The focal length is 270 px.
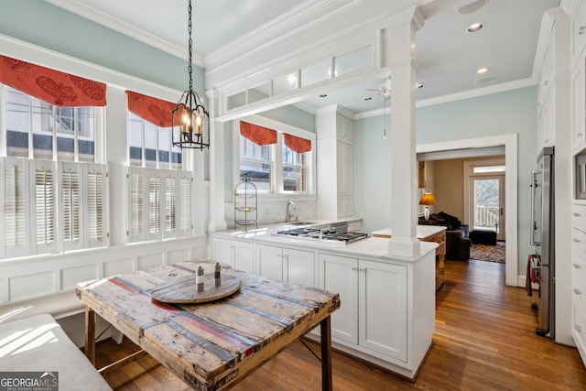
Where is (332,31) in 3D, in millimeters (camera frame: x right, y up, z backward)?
(346, 1424, -2373)

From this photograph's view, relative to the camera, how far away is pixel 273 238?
2.87 metres

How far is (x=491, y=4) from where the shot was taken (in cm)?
240

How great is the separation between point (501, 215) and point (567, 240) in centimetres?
656

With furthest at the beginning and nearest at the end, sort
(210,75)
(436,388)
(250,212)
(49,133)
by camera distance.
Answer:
(250,212) → (210,75) → (49,133) → (436,388)

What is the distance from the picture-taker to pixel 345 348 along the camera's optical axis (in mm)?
2338

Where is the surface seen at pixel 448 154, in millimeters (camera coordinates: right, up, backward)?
(2862, 760, -5039)

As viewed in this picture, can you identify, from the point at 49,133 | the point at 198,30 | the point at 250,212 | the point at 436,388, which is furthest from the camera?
the point at 250,212

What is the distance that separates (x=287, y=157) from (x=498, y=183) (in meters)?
7.25

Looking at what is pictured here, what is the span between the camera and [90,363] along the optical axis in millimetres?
1438

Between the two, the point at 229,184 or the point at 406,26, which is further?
the point at 229,184

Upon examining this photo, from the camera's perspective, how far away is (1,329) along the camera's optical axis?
5.75 ft

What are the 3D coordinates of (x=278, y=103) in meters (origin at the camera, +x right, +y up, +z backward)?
(-0.15, 0.96, -2.84)

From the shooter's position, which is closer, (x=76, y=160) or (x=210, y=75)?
(x=76, y=160)

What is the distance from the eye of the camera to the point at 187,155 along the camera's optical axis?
3342 millimetres

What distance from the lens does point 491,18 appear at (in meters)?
2.61

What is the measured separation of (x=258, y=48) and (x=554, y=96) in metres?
2.86

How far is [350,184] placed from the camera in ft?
18.5

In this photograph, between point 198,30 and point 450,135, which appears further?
point 450,135

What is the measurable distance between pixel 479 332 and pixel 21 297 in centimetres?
408

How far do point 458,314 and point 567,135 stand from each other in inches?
81.4

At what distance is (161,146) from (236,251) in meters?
1.47

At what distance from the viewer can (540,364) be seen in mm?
2158
